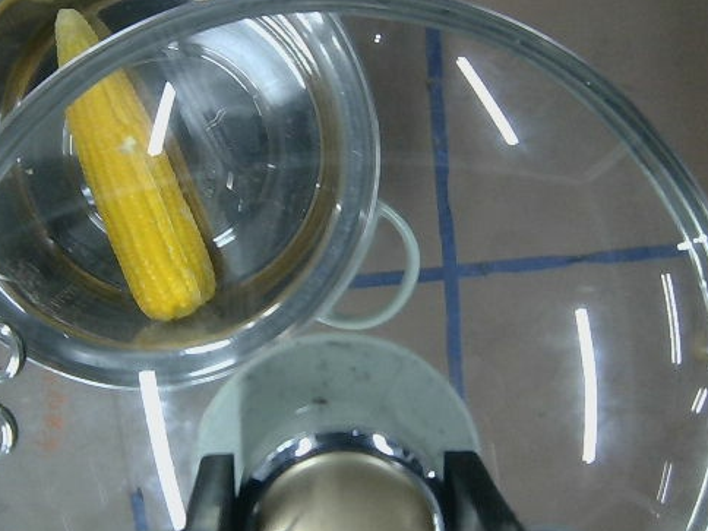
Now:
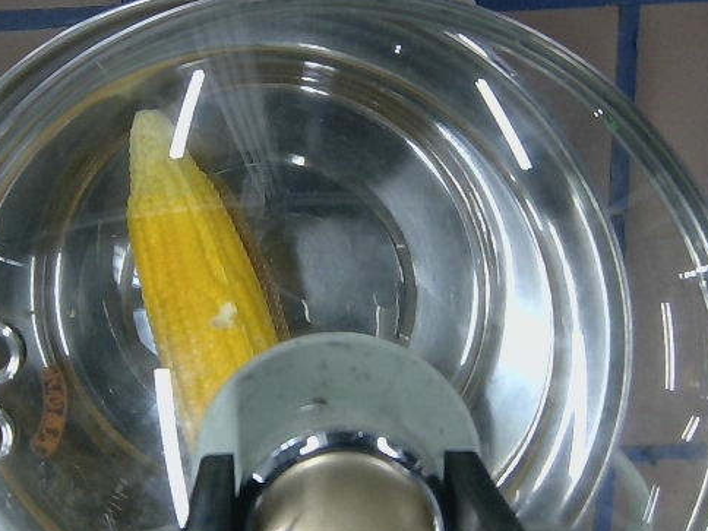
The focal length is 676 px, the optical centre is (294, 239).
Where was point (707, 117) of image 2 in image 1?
[493, 3]
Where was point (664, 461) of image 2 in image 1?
[491, 274]
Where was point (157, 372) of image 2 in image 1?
[81, 192]
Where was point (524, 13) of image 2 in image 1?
out of view
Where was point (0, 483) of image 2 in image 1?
out of view
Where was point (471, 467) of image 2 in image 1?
on the gripper
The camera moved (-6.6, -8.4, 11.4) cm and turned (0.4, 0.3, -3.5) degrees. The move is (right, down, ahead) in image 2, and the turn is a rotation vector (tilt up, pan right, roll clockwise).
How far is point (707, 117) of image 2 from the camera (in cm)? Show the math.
Match in image 1: (493, 3)
Lens distortion: small
With the camera's turn undone = (493, 3) rotated by (-0.4, -0.3, 3.5) degrees = (503, 21)
Shift in x = 503 - 707 = -204 px
Pixels from centre = 503 - 294 = 209 px
Depth = (focal length * move right - pixels from centre * move ahead) / shift = (676 * (-6.6) - 209 * 11.4) / (-204) = (-4461.6 - 2382.6) / (-204) = -6844.2 / (-204) = 33.5 cm
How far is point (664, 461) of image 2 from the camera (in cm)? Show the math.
Match in image 1: (491, 274)
Lens distortion: small
With the camera's turn undone = (491, 274) rotated by (-0.4, -0.3, 3.5) degrees = (485, 291)
Shift in x = 485 - 664 = -179 px
Pixels from centre = 485 - 294 = 191 px
Depth = (focal length * move right - pixels from centre * move ahead) / shift = (676 * (-6.6) - 191 * 11.4) / (-179) = (-4461.6 - 2177.4) / (-179) = -6639 / (-179) = 37.1 cm
